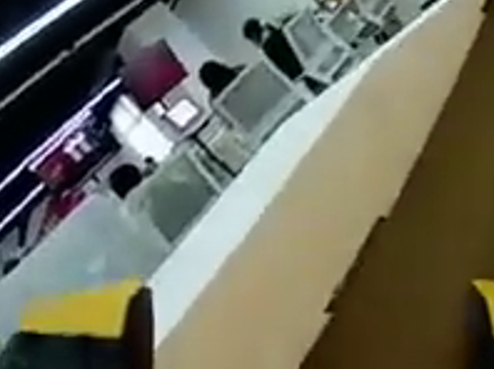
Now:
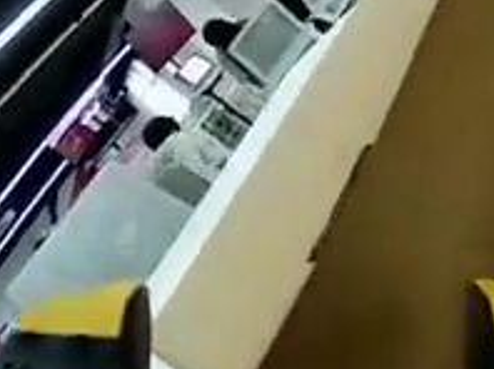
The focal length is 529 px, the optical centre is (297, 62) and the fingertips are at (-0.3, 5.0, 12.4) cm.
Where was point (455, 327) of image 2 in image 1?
[454, 347]
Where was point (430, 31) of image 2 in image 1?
[443, 117]
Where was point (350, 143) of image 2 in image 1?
[364, 211]
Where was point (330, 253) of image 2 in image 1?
[342, 307]
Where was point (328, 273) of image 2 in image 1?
[341, 321]
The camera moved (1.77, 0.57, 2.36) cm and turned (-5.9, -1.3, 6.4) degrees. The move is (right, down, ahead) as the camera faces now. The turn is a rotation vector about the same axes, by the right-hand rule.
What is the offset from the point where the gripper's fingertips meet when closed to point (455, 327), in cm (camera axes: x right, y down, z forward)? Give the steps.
In image 1: (454, 347)
Lens distortion: too large to triangulate
Depth ~ 14.5 cm
Right of the camera ~ 4.9 cm
Down from the camera ~ 8.3 cm
From the fingertips = (right, down, depth) - fingertips = (4.9, 8.3, 14.5) - (-0.3, 5.0, 12.4) = (5.2, 3.3, 2.1) cm
If I closed now, would that point be between the fingertips? no
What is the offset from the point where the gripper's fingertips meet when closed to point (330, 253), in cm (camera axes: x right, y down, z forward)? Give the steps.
In image 1: (342, 307)
Lens distortion: too large to triangulate
Depth ~ 13.5 cm
Right of the camera ~ 0.9 cm
Down from the camera ~ 5.1 cm
From the fingertips = (right, down, depth) - fingertips = (0.9, 5.1, 13.5) - (-0.3, 5.0, 12.4) = (1.2, 0.1, 1.1) cm
If I closed now, would that point be between the fingertips? maybe
